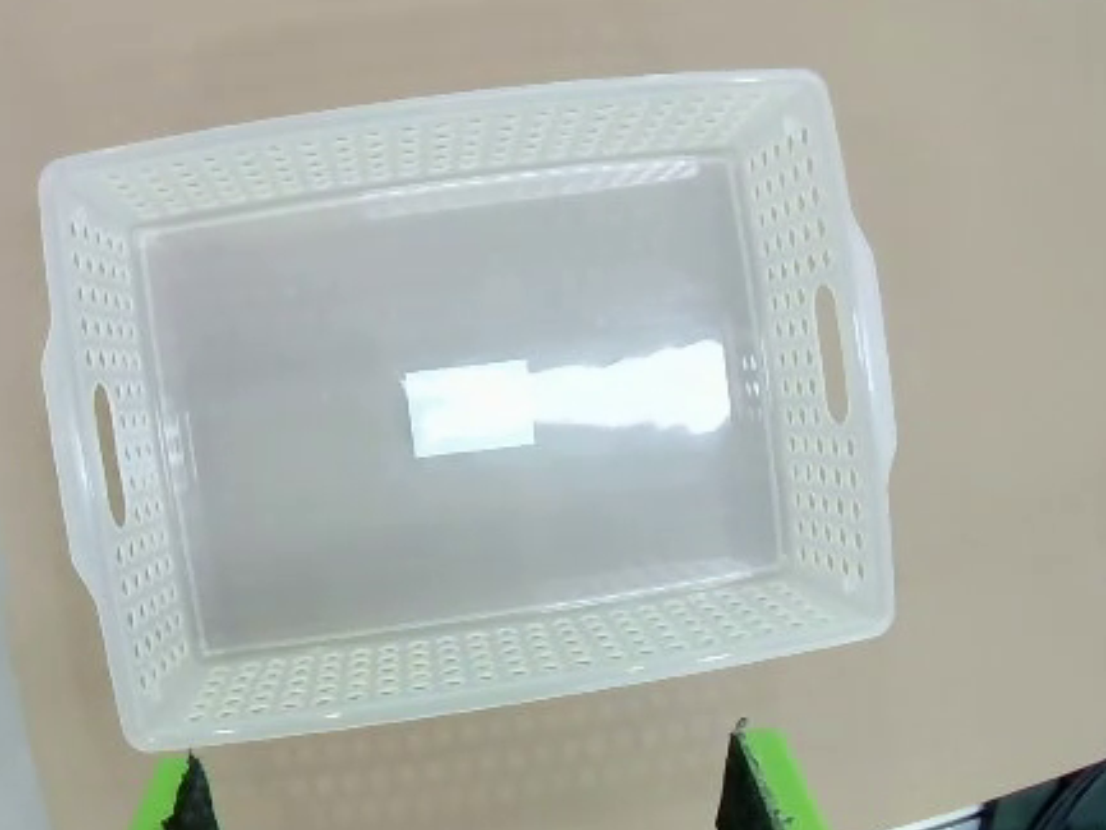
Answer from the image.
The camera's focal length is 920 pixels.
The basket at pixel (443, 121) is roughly 8.4 inches across.
